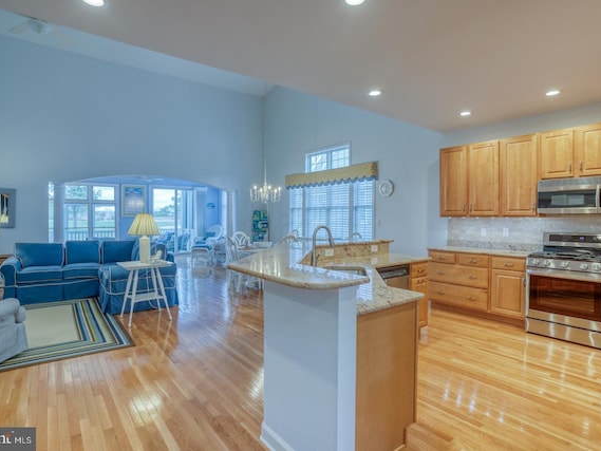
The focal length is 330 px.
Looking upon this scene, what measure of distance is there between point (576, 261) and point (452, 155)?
206 centimetres

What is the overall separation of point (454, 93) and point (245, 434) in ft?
12.0

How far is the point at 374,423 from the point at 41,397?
2.46 meters

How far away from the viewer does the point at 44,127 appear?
21.9ft

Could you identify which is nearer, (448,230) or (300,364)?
(300,364)

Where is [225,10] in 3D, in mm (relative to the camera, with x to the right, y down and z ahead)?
(-475, -1365, 2116)

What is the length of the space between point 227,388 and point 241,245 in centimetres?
428

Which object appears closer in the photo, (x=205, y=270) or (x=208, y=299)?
(x=208, y=299)

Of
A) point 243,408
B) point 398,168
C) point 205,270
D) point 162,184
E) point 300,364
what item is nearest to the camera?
point 300,364

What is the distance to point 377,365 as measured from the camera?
5.69 feet

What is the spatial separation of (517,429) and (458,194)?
331cm

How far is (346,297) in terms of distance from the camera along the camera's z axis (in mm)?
1520

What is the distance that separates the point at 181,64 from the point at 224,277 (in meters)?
4.98

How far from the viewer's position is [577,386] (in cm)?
268

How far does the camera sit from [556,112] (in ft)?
13.6

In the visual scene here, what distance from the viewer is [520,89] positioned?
3402mm

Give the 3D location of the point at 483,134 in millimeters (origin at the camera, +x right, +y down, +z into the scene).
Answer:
(2626, -1305, 4792)

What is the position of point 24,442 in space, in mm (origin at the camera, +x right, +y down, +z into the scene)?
(-1667, 1309, 2023)

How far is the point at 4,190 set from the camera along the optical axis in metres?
6.33

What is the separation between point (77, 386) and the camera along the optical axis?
269 cm

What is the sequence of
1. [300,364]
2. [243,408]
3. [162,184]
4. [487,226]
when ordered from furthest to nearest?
1. [162,184]
2. [487,226]
3. [243,408]
4. [300,364]

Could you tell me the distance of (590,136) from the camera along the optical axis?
3.68 metres

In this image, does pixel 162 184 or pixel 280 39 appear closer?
pixel 280 39
